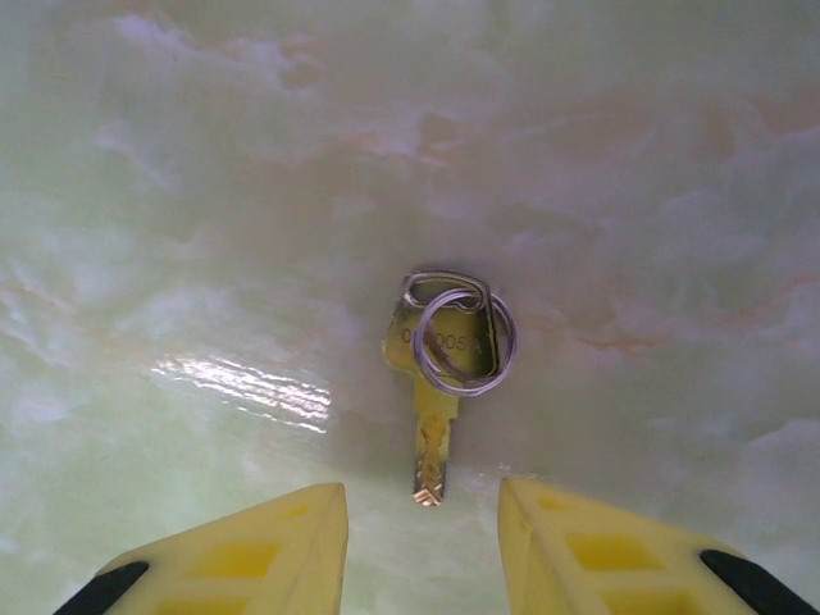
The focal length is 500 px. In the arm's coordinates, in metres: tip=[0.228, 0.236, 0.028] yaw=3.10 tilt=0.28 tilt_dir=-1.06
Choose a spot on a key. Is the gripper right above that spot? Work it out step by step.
Key: pixel (459, 340)
Going straight down, the gripper lands at: (433, 462)
Offset right in the picture ~ 0.006 m
Offset up in the picture ~ 0.028 m
Picture right, in the arm's axes = (cos(yaw), sin(yaw)) = (cos(3.10), sin(3.10)) = (-0.999, 0.042)
Picture up, in the arm's axes = (-sin(yaw), cos(yaw)) = (-0.042, -0.999)
Move = offset right * picture right + offset up * picture up = 0.006 * (-0.999, 0.042) + 0.028 * (-0.042, -0.999) = (-0.007, -0.028) m
New position = tip + move = (0.228, 0.236) + (-0.007, -0.028) = (0.221, 0.208) m
Length of the move = sqrt((-0.007)**2 + (-0.028)**2) = 0.029 m
Lined up (within 0.02 m)? 0.029 >= 0.02, so no
